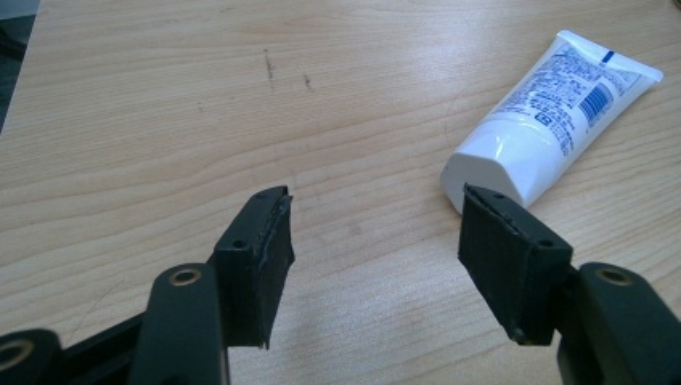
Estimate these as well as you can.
Depth reading at point (481, 37)?
1. 18.7 inches
2. 13.1 inches
3. 9.1 inches
3. 9.1 inches
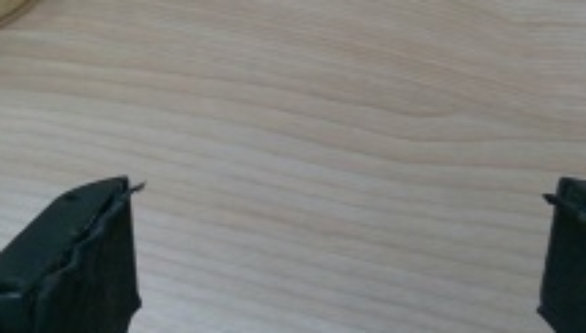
Depth reading at point (459, 20)?
1. 28.9 inches
2. 19.2 inches
3. 8.4 inches
4. 12.7 inches
3. 8.4 inches
